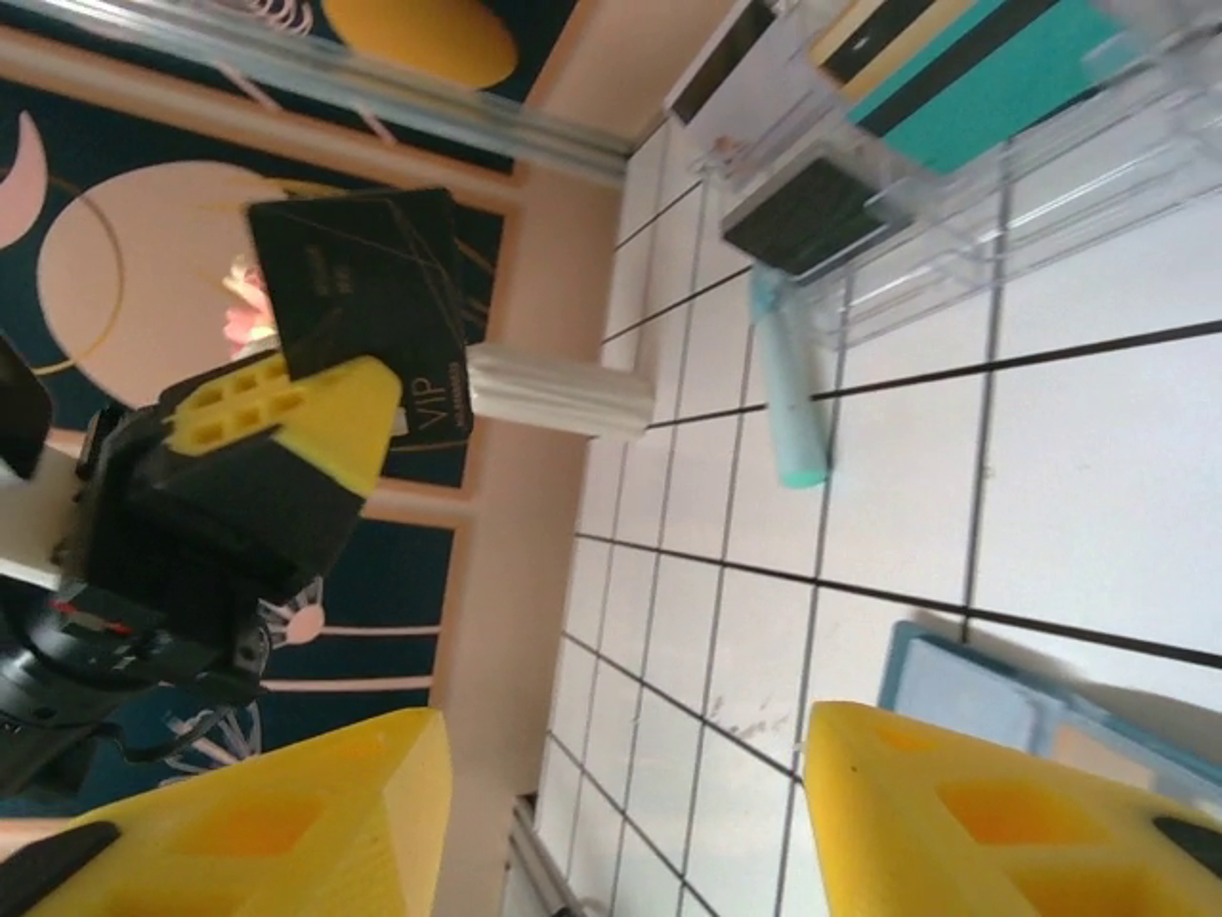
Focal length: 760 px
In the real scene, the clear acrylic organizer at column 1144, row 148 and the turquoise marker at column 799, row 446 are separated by 18.7 centimetres, point to point.
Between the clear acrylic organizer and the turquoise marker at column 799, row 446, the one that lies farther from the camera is the turquoise marker.
